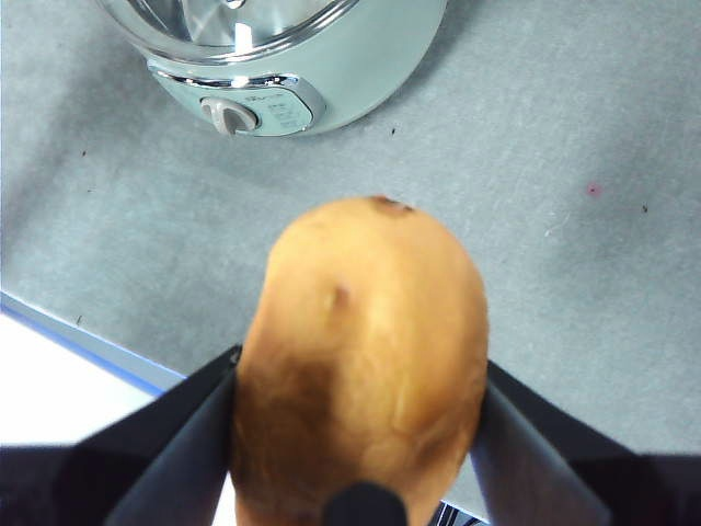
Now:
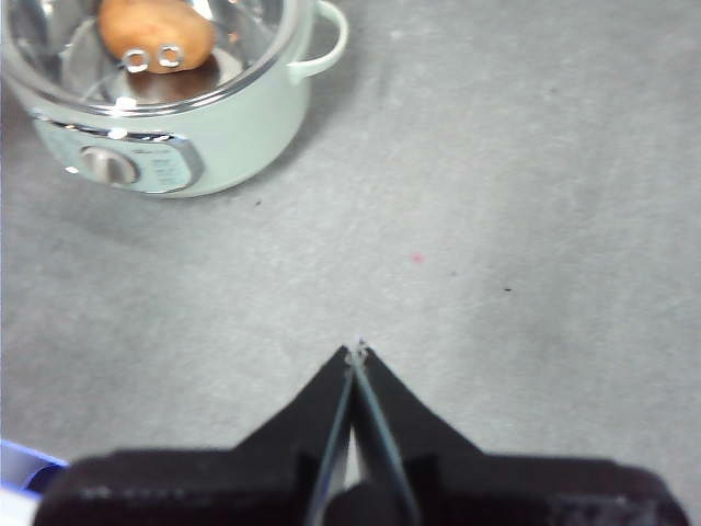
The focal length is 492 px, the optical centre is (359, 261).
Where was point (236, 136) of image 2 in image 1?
[357, 63]
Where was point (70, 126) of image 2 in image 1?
[189, 80]
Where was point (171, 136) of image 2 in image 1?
[283, 77]
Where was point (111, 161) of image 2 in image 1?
[227, 111]
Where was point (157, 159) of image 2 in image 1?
[272, 104]
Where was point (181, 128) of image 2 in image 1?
[292, 67]
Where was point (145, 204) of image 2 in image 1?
[278, 142]
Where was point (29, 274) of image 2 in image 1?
[184, 221]
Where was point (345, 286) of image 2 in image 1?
[495, 228]
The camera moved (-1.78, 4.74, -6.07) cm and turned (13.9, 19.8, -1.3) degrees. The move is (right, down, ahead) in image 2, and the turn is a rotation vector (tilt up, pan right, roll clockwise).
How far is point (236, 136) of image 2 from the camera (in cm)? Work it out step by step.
Match in image 1: (357, 63)
Lens distortion: small
Without the rotation = (357, 63) rotated by (-13.9, -19.8, 1.3) degrees = (188, 183)
Parallax in x = 188 - 236 = -48 px
Pixels from centre = 188 - 359 = -171 px
Depth = (focal length × move right - pixels from centre × move ahead) / parallax = (492 × (-1.78) - (-171) × (-6.07)) / (-48) = (-875.76 - 1037.97) / (-48) = -1913.73 / (-48) = 39.9 cm
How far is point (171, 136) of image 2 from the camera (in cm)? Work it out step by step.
Match in image 1: (283, 77)
Lens distortion: small
Without the rotation = (283, 77) rotated by (-13.9, -19.8, 1.3) degrees = (105, 188)
Parallax in x = 105 - 171 = -66 px
Pixels from centre = 105 - 359 = -254 px
Depth = (focal length × move right - pixels from centre × move ahead) / parallax = (492 × (-1.78) - (-254) × (-6.07)) / (-66) = (-875.76 - 1541.78) / (-66) = -2417.54 / (-66) = 36.6 cm
